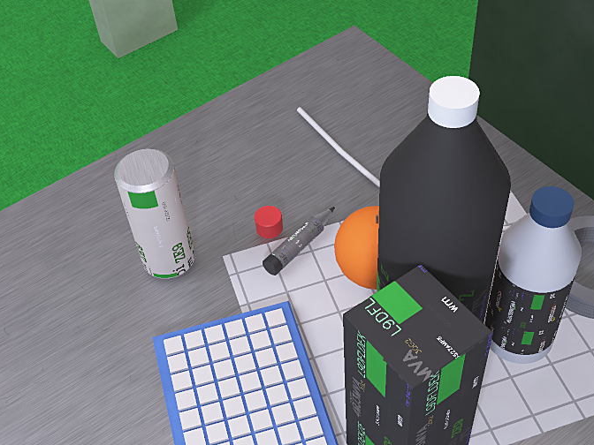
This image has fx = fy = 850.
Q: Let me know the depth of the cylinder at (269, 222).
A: Approx. 33.2 inches
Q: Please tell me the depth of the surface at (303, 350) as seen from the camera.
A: Approx. 29.6 inches
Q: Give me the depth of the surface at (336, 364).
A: Approx. 29.8 inches
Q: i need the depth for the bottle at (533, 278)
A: Approx. 25.7 inches
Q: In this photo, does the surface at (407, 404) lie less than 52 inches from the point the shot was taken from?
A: Yes
